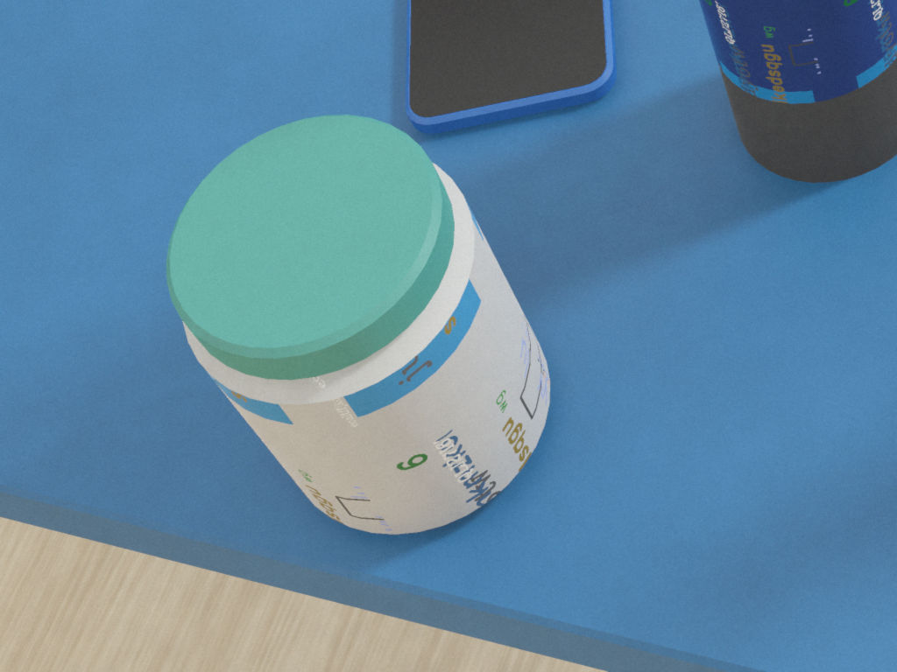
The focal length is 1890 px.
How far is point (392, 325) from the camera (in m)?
0.488
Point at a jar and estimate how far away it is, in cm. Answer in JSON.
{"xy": [360, 323], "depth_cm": 48.3}
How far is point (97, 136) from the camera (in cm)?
70.0
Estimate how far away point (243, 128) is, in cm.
67.9
